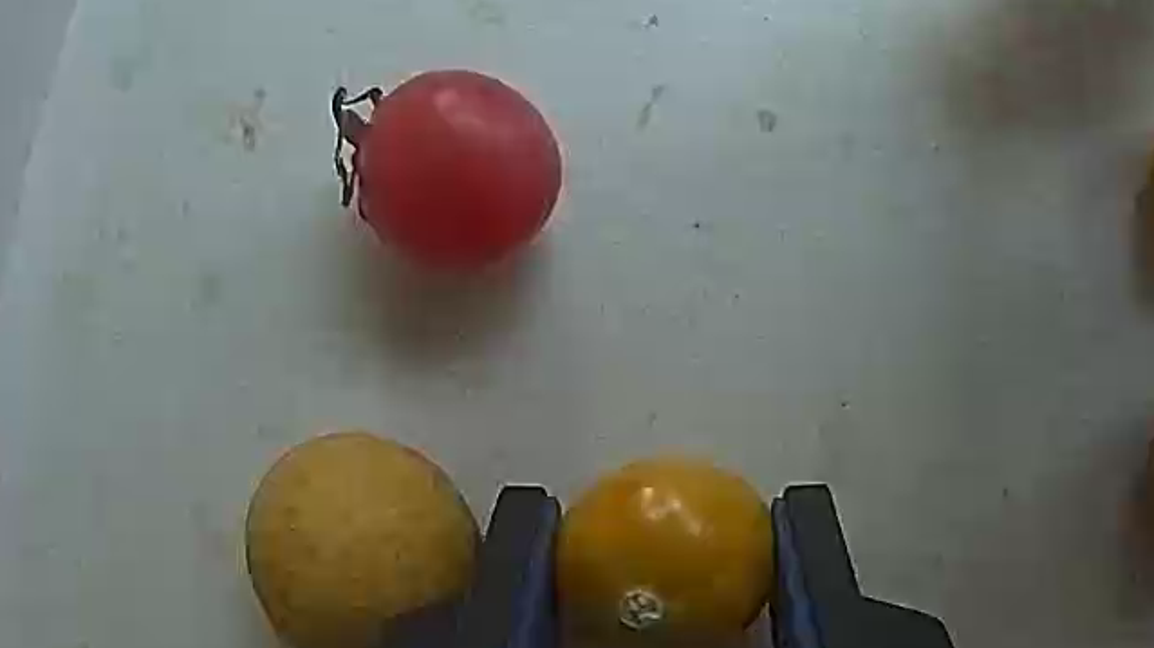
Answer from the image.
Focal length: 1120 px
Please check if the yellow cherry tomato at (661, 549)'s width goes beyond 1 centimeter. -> Yes.
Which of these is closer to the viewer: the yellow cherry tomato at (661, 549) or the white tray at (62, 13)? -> The yellow cherry tomato.
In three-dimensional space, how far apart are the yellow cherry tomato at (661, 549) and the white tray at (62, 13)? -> 10.5 centimeters.
